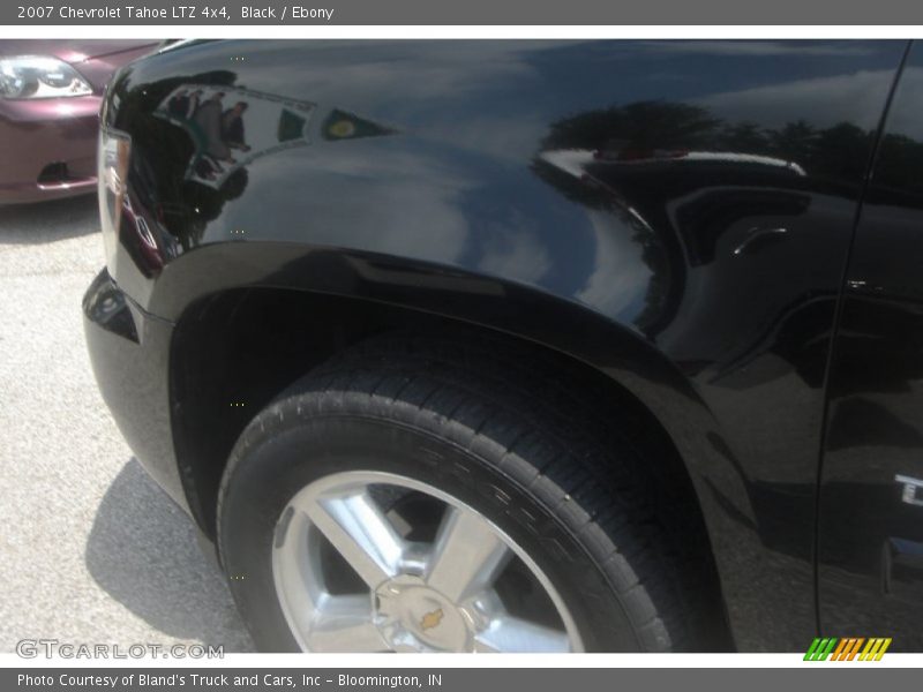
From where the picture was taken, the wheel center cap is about 7.9 ft away.
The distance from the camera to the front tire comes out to 7.6 ft.
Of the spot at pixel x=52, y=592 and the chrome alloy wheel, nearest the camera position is the chrome alloy wheel.
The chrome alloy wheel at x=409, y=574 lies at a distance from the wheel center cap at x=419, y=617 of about 0.3 ft.
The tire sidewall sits 7.4 ft from the camera.
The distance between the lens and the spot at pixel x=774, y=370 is 6.5 ft.
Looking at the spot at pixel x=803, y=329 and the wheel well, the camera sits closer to the spot at pixel x=803, y=329.
